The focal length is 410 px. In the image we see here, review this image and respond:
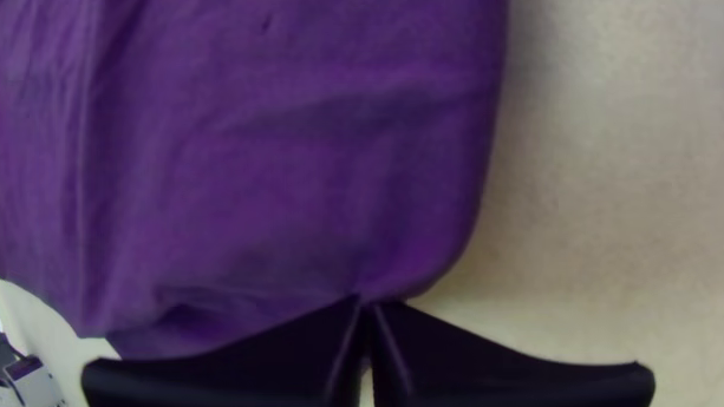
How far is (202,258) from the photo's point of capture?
12.6 centimetres

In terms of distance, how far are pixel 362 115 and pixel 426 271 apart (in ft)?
0.14

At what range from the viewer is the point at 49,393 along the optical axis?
1.190 feet

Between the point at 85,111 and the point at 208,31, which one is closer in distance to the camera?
the point at 208,31

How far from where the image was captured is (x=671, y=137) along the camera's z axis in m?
0.08

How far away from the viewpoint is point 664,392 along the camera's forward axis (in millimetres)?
89

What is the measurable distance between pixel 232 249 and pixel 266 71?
0.06 m

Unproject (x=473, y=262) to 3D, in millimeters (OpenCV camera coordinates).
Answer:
(30, 16, 107)

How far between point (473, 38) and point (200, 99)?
0.09 meters

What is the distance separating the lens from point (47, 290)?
8.21 inches

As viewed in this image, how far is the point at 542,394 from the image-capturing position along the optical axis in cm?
3.7

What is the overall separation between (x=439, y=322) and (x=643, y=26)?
0.08m

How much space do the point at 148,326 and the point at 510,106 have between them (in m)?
0.16

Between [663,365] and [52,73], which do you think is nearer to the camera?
[663,365]

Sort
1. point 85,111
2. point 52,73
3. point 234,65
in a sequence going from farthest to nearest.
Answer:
point 52,73, point 85,111, point 234,65

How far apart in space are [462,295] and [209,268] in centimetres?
8.0

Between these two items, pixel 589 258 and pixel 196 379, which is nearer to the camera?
pixel 196 379

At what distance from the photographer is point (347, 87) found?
0.10m

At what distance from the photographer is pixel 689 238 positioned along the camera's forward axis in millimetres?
79

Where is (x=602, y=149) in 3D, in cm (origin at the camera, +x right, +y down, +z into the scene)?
(5.9, -1.3, 8.6)

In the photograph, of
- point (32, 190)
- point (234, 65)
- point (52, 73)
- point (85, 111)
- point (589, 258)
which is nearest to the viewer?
point (589, 258)

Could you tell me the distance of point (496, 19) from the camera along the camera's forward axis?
0.08m

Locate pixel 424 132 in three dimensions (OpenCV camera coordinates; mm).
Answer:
(15, -17, 96)
